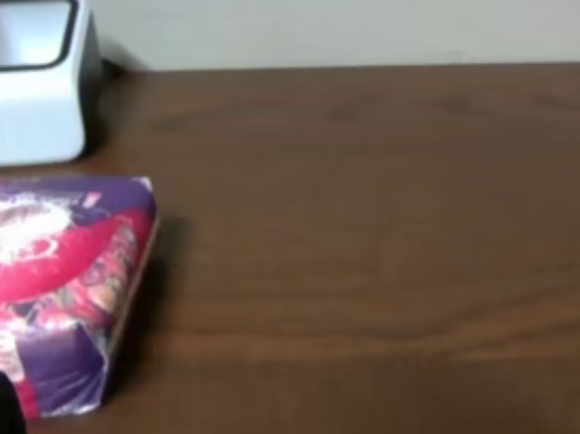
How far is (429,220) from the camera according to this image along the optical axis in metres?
0.409

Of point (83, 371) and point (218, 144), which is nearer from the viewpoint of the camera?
point (83, 371)

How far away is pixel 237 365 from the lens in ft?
1.071

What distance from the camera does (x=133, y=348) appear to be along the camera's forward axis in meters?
0.341

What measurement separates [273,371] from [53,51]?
0.960 feet

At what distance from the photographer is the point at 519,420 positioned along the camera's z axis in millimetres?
288

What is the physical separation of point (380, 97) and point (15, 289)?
34.1 centimetres

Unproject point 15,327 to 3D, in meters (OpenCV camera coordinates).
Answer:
(-0.107, 0.043, 0.282)

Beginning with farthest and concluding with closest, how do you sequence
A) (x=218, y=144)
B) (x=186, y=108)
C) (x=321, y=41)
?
(x=321, y=41), (x=186, y=108), (x=218, y=144)

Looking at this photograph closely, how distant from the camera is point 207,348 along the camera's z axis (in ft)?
1.106

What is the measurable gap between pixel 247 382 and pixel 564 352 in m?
0.147

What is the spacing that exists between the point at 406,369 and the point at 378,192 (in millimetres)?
148

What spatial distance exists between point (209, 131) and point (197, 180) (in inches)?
2.69

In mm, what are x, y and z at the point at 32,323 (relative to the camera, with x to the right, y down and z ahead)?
(-100, 41, 282)

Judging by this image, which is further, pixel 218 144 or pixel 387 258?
pixel 218 144

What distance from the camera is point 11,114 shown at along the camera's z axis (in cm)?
46.6

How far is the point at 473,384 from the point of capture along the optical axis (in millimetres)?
306

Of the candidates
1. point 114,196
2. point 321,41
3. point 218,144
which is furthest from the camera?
point 321,41

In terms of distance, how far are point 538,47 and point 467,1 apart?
0.261ft

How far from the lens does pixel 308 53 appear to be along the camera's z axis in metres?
0.600

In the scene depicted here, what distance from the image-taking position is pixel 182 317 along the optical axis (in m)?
0.356

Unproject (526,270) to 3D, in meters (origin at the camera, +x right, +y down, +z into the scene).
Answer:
(0.128, 0.029, 0.364)

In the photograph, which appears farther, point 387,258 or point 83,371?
point 387,258
